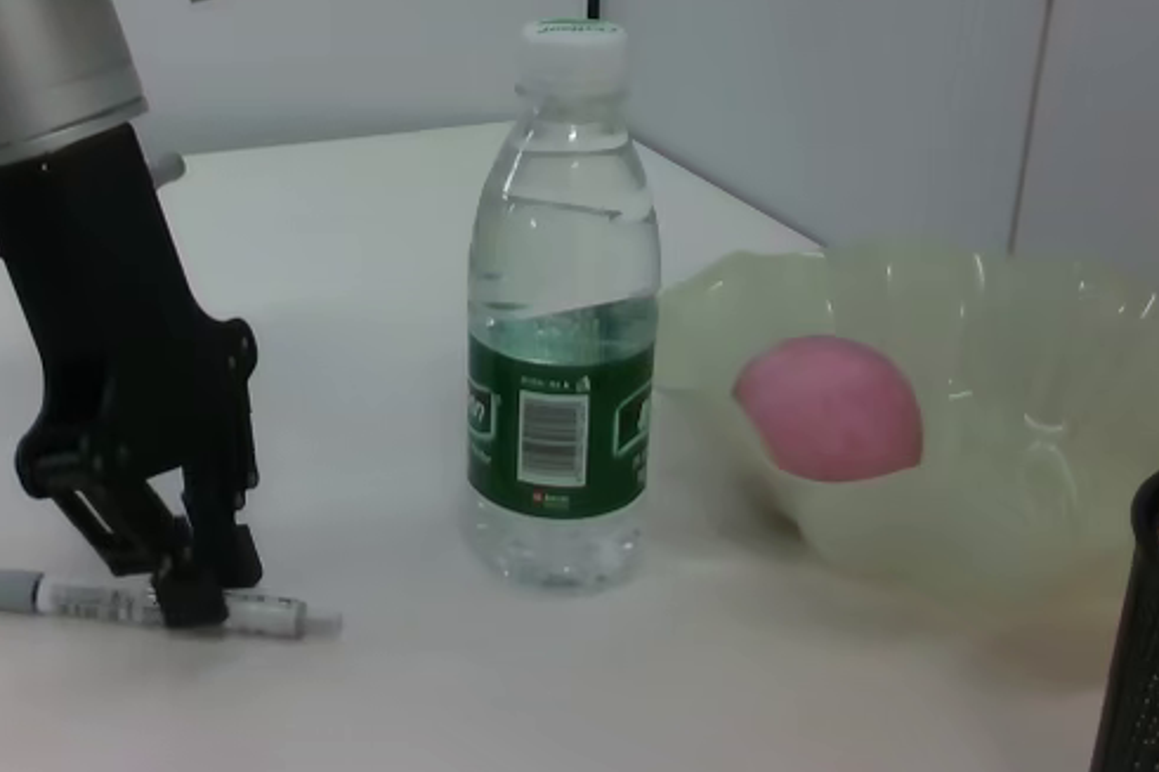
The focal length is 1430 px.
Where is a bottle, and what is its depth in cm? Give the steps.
Location: (562, 369)
Edge pixels: (557, 584), (569, 20)
Size in pixels = sqrt((569 - 557)^2 + (584 - 20)^2) = 564 px
Real size ≈ 18.2 cm
Depth = focal length * real size / size in pixels = 1430 * 18.2 / 564 = 46.1 cm
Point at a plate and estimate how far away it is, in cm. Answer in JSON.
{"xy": [1011, 343], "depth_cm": 57.1}
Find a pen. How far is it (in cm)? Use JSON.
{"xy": [102, 600], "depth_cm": 44.8}
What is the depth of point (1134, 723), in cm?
31.5
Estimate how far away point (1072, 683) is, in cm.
42.7
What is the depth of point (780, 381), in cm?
48.8
